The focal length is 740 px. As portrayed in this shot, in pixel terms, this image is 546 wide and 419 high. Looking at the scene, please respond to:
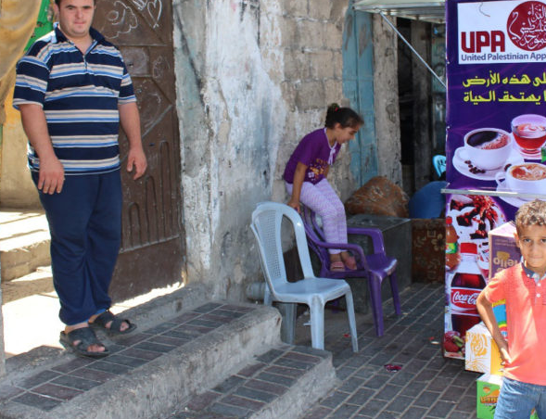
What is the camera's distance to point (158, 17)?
4603 millimetres

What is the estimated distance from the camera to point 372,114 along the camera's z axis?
7.31 meters

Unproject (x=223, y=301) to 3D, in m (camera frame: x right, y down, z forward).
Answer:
(-0.31, 0.59, 4.79)

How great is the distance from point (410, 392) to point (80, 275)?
1.98 metres

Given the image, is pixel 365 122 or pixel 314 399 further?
pixel 365 122

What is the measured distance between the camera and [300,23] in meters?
5.77

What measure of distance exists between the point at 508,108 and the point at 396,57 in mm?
3423

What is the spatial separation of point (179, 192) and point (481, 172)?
6.34ft

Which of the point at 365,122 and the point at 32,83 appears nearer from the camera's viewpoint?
the point at 32,83

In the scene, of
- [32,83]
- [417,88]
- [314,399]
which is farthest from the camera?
[417,88]

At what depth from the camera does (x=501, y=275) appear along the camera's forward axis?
3.02 meters

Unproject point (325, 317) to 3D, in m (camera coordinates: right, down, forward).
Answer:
(0.41, 0.83, 5.70)

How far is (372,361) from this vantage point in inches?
187

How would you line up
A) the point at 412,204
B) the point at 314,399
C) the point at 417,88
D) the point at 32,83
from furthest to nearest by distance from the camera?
1. the point at 417,88
2. the point at 412,204
3. the point at 314,399
4. the point at 32,83

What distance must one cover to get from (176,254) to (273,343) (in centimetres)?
89

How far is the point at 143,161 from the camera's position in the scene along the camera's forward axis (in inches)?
158

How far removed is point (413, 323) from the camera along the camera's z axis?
17.9 ft

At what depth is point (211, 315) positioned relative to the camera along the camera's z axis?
14.7 ft

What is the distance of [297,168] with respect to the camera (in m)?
5.27

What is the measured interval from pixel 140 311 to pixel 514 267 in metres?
2.22

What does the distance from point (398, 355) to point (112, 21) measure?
9.06ft

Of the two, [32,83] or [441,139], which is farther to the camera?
[441,139]

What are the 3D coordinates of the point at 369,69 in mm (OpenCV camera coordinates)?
(957, -1394, 7206)
